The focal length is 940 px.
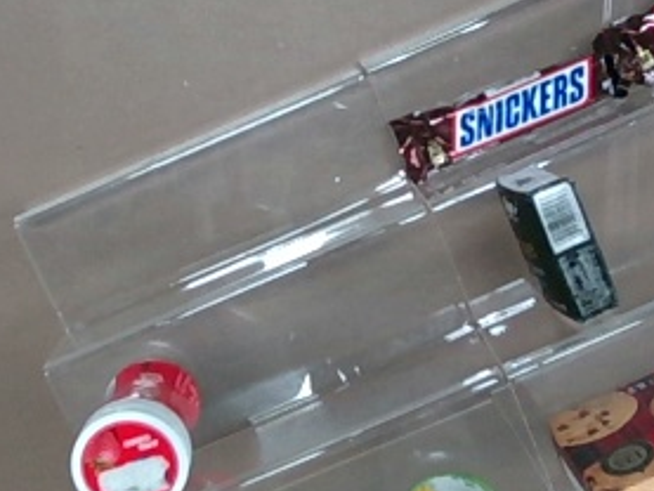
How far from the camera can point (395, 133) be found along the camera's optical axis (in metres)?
0.513

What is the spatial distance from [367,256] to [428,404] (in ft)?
0.505

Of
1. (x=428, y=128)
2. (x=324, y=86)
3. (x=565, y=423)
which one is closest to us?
(x=565, y=423)

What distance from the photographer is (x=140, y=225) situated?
569 mm

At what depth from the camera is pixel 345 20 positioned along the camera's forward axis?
0.557 meters

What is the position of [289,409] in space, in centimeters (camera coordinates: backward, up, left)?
(-59.3, -10.3, 2.4)

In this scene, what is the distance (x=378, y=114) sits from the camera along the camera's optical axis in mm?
565

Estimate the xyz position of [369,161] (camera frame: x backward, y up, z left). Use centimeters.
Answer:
(-57.1, 5.1, -2.6)

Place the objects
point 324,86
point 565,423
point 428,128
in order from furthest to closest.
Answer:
point 324,86 → point 428,128 → point 565,423

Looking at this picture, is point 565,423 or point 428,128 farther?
point 428,128

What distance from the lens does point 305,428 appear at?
0.553m

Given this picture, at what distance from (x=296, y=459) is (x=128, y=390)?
0.321ft

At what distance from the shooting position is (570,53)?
0.560 meters

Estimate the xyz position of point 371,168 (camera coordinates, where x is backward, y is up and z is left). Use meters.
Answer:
(-0.572, 0.047, -0.027)

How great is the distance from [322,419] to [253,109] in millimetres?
189

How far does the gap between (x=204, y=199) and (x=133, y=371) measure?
0.133m

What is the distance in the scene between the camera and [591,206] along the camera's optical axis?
1.912ft

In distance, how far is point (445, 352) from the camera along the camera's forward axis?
1.924 ft

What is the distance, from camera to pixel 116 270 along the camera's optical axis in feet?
1.886

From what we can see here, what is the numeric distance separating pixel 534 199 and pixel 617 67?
0.342 ft

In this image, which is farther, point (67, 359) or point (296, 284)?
point (296, 284)

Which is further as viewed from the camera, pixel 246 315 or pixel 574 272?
pixel 246 315

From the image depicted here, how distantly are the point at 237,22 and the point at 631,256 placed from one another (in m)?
0.285
